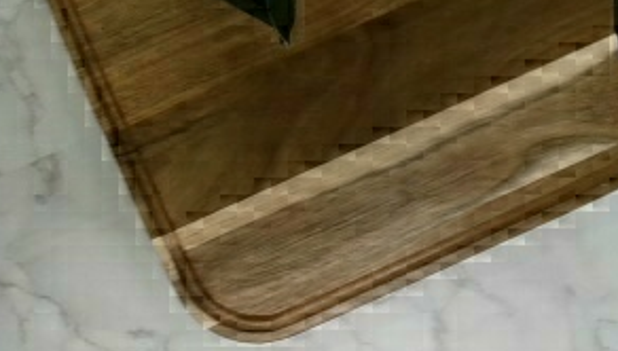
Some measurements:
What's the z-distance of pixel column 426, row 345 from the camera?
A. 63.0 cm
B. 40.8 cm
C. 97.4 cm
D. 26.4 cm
B
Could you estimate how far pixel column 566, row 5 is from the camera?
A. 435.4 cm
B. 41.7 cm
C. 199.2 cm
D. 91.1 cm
B
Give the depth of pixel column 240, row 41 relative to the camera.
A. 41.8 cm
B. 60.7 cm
A
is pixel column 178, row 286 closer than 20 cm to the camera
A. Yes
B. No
B
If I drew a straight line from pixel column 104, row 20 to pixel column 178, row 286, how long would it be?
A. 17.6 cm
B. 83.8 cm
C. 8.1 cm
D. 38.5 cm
A
